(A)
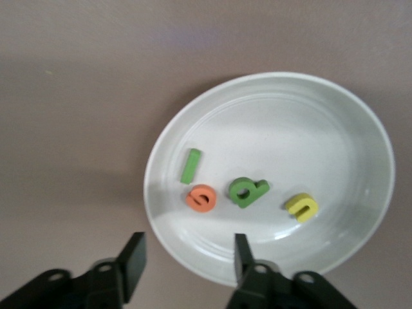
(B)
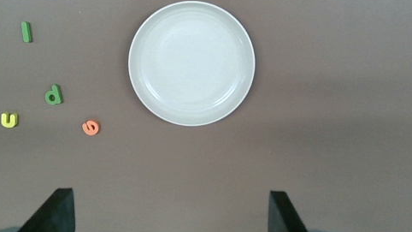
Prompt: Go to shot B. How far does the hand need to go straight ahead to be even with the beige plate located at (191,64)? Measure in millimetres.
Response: ~382 mm

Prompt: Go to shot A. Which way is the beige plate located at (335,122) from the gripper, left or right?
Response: right

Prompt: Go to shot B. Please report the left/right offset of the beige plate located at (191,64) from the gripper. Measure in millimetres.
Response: 7 mm right

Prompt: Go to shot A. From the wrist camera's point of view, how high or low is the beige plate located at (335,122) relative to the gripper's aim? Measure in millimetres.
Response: 81 mm up

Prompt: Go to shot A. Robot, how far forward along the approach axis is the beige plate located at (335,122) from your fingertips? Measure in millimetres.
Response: ~38 mm

